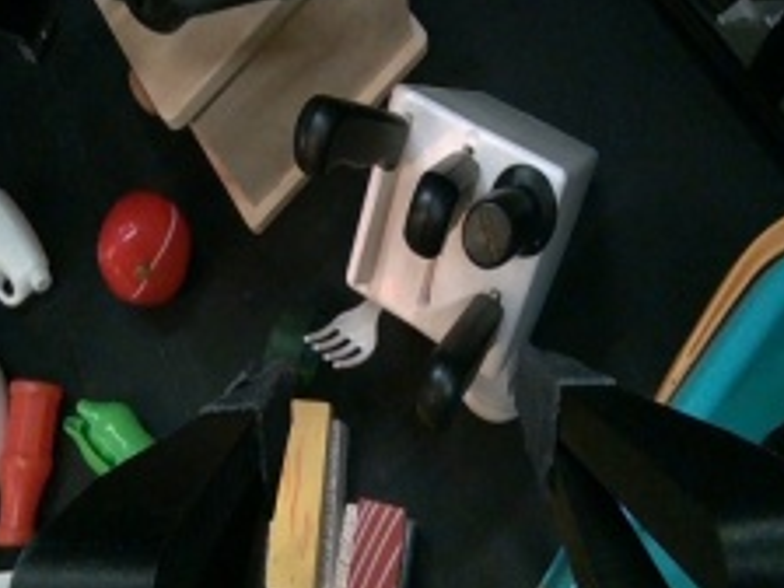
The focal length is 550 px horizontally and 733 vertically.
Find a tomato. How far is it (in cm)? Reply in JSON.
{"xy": [145, 239], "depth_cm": 31.9}
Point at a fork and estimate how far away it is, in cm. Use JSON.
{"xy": [351, 337], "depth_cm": 30.4}
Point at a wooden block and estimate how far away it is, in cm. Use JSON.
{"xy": [295, 530], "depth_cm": 27.6}
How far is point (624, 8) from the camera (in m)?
0.33
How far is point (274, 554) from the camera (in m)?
0.28
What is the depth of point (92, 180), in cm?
38.5
